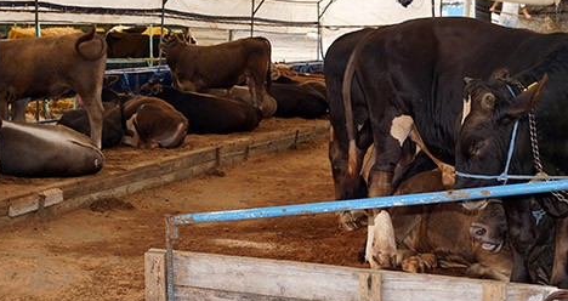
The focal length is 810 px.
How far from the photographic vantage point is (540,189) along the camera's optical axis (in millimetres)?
3071

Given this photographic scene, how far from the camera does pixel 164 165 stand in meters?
10.0

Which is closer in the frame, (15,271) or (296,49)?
(15,271)

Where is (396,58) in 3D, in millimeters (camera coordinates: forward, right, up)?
(6028, 838, 684)

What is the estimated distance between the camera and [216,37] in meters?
21.1

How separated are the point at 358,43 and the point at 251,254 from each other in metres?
1.99

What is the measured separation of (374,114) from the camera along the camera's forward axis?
6.25 meters

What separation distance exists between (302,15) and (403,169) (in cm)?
1744

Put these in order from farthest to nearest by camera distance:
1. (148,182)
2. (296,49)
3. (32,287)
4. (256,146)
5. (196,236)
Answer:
(296,49) > (256,146) > (148,182) > (196,236) > (32,287)

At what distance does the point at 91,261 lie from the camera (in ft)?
21.9

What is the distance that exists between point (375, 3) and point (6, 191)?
18708 millimetres

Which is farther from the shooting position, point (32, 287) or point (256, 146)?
point (256, 146)

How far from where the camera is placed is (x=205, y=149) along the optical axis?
1111 cm

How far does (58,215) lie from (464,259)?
4.24m

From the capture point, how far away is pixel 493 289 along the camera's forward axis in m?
3.04

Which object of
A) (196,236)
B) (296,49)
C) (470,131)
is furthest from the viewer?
(296,49)

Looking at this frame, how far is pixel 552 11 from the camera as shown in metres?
26.6

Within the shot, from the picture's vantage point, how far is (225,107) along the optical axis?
505 inches

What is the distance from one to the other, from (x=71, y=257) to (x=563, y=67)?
421 centimetres

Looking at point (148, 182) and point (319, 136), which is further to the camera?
point (319, 136)

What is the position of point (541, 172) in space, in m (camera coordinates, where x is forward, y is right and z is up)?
(4.58, 1.46, -0.13)

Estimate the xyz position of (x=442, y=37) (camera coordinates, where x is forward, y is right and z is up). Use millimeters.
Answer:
(5954, 1168, 837)

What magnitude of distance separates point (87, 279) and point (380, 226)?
7.36ft
